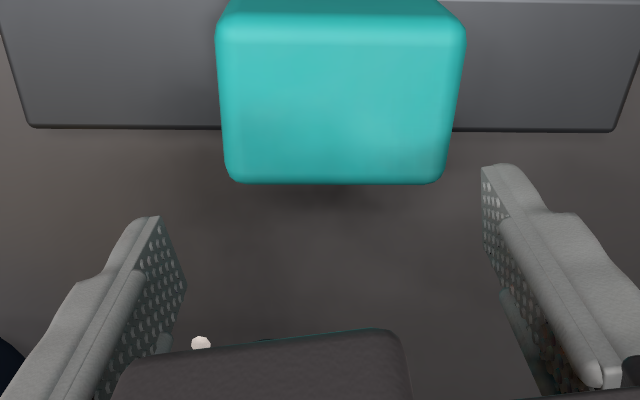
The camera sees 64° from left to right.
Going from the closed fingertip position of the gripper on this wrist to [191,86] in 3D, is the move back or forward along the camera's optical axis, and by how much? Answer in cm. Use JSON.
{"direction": "forward", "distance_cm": 5.4}

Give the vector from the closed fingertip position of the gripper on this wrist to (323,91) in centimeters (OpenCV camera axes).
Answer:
(0.0, -4.3, 0.5)

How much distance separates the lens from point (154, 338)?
139 millimetres

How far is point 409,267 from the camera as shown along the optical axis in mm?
283

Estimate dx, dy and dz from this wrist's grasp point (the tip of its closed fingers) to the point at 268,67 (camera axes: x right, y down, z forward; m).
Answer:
(-0.017, -0.050, 0.000)

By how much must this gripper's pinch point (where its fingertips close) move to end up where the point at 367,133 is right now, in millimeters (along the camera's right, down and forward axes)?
(15, -31, 13)

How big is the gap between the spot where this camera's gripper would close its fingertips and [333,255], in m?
0.120

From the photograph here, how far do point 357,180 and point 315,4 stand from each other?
60 mm

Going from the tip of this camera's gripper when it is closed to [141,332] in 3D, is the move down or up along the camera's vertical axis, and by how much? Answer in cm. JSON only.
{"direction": "down", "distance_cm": 2.5}

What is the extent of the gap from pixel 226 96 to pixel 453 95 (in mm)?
73

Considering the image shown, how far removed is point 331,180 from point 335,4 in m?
0.059

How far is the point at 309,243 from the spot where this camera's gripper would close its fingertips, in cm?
11.4

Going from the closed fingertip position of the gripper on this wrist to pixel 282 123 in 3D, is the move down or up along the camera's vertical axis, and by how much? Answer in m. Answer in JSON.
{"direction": "up", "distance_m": 0.034}

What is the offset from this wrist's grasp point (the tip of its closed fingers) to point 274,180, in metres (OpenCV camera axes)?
(-0.017, -0.016, 0.022)

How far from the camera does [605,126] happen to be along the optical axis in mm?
228

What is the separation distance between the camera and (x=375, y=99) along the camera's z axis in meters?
0.165

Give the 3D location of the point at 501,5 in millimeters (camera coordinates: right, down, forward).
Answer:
(70, -75, 199)

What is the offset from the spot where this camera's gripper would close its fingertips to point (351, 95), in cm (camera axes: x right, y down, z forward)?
(0.9, -4.2, 0.6)

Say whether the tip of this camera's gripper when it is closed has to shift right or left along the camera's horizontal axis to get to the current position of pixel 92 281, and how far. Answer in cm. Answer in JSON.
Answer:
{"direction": "left", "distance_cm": 5.8}

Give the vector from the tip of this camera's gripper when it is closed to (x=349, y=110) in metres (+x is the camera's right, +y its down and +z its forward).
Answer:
(0.008, -0.038, 0.008)
